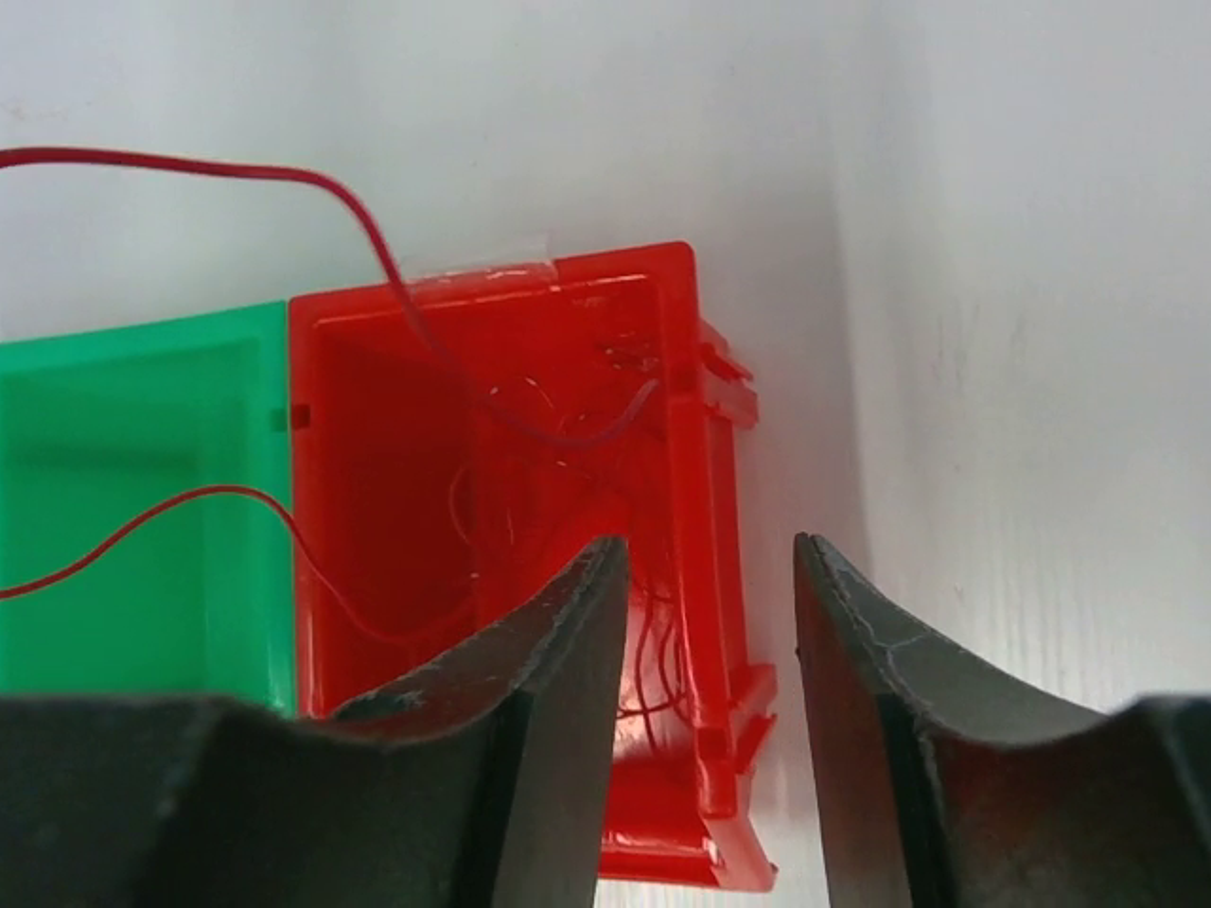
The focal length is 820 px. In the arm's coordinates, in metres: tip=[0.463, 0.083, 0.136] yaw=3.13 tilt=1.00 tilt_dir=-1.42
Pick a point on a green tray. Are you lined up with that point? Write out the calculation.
Green tray: at (125, 415)
Where the gripper would land if it went straight down: (801, 542)
Offset right in the image ≈ -0.231 m
Offset up in the image ≈ 0.044 m
Image right, in the arm's axes = (cos(yaw), sin(yaw)) = (cos(3.13), sin(3.13)) = (-1.000, 0.012)
Image up, in the arm's axes = (-sin(yaw), cos(yaw)) = (-0.012, -1.000)
Move = offset right × image right + offset up × image up = -0.231 × (-1.000, 0.012) + 0.044 × (-0.012, -1.000) = (0.230, -0.047) m
Target = tip + move = (0.463, 0.083) + (0.230, -0.047) = (0.693, 0.036) m
Length of the move = √(0.230² + (-0.047)²) = 0.235 m
Lined up (within 0.02 m)? 0.235 ≥ 0.02, so no
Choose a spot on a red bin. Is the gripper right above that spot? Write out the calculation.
Red bin: at (449, 506)
Where the gripper would land if it went straight down: (801, 542)
Offset right in the image ≈ -0.117 m
Offset up in the image ≈ 0.013 m
Image right, in the arm's axes = (cos(yaw), sin(yaw)) = (cos(3.13), sin(3.13)) = (-1.000, 0.012)
Image up, in the arm's axes = (-sin(yaw), cos(yaw)) = (-0.012, -1.000)
Move = offset right × image right + offset up × image up = -0.117 × (-1.000, 0.012) + 0.013 × (-0.012, -1.000) = (0.117, -0.014) m
Target = tip + move = (0.463, 0.083) + (0.117, -0.014) = (0.580, 0.069) m
Length of the move = √(0.117² + (-0.014)²) = 0.118 m
Lined up (within 0.02 m)? 0.118 ≥ 0.02, so no
